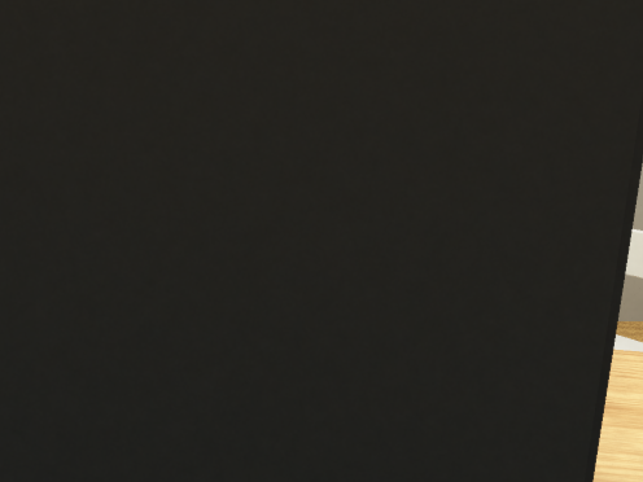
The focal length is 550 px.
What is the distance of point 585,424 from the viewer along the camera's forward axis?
0.788 feet

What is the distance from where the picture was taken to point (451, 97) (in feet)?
0.712

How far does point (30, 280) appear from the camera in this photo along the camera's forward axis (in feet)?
0.938

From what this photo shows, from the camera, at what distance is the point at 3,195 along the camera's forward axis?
27.6cm

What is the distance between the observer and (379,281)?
245 millimetres

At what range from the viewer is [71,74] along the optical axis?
0.252 m

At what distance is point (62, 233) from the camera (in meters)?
0.275

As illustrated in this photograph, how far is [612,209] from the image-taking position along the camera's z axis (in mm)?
213

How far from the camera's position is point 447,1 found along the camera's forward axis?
0.684ft
